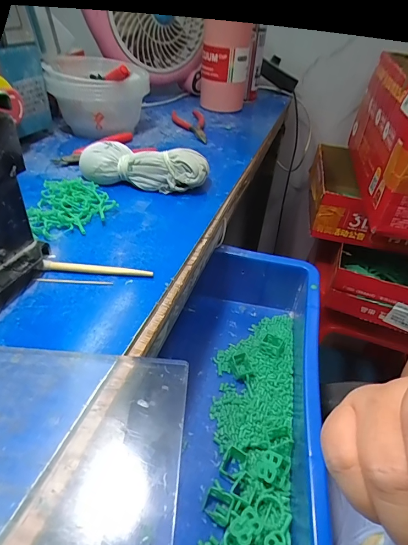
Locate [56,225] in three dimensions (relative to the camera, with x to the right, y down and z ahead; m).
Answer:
(-0.133, -0.042, 0.322)

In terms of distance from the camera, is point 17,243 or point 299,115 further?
point 299,115

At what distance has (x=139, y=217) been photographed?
350 mm

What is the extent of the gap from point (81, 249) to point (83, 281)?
44 millimetres

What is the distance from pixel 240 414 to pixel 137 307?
162 mm

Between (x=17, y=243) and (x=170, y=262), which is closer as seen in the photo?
(x=17, y=243)

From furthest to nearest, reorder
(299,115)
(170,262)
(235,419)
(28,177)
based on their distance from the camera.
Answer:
(299,115), (28,177), (235,419), (170,262)

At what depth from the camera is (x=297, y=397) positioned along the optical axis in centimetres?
35.6

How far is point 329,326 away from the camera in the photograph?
719mm

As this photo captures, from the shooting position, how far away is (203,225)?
13.74 inches

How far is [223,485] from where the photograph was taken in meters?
0.298

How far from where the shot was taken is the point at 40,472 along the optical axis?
0.551 ft

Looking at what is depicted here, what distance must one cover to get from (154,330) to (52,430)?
0.089 meters

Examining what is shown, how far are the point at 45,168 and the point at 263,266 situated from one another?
0.913 ft

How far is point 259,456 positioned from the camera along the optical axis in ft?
1.035

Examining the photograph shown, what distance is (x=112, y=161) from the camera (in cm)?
38.1

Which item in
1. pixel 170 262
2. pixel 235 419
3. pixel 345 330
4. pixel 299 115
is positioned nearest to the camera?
pixel 170 262

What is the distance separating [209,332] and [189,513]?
183mm

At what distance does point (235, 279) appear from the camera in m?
0.440

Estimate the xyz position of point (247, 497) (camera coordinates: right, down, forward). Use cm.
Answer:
(3.5, 18.3, 29.1)

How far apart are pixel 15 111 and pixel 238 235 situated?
774 millimetres

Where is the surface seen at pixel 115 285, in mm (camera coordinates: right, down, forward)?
(-68, 10, 274)

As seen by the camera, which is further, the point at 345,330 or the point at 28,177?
the point at 345,330
